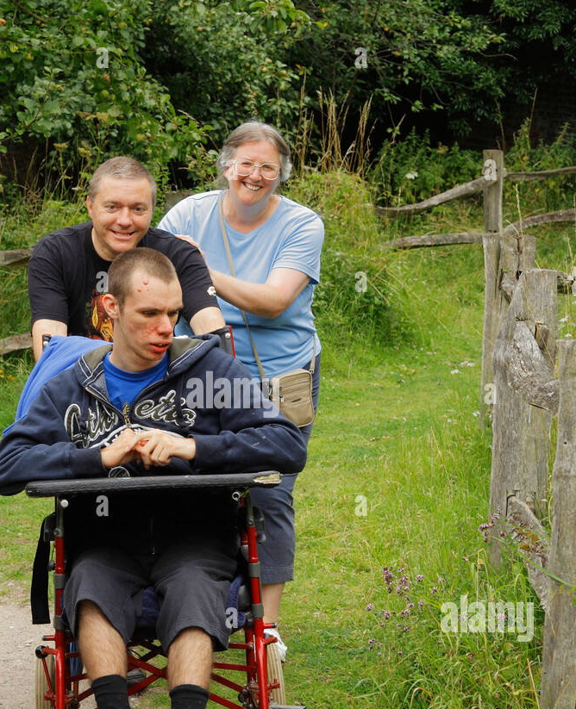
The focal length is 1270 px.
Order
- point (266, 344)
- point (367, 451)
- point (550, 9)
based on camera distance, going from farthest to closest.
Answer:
1. point (550, 9)
2. point (367, 451)
3. point (266, 344)

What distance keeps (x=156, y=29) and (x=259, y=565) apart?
423 inches

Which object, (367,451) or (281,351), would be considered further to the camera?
(367,451)

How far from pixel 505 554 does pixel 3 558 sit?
2879mm

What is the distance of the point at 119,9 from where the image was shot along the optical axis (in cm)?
862

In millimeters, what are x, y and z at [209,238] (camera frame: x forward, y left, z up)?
(4736, 291, 432)

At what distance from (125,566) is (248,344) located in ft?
3.91

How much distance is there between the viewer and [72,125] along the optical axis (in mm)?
10827

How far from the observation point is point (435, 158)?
18.0m

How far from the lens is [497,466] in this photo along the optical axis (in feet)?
17.5

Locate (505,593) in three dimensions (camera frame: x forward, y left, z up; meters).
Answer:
(4.40, -0.76, -0.83)

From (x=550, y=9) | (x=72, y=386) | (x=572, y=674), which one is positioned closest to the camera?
(x=572, y=674)

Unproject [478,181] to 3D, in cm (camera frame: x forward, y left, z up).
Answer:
(1387, -205, 186)

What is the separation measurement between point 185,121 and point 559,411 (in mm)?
7675

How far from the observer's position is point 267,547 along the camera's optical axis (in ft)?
14.5

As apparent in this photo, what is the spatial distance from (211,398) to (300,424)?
2.39 ft

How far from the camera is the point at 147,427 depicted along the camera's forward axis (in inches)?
151

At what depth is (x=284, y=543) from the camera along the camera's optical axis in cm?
445

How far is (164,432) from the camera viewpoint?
3.63m

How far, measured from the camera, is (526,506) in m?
4.89

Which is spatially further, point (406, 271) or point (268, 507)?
point (406, 271)

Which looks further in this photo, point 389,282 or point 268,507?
point 389,282

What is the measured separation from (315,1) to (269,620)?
42.1 feet
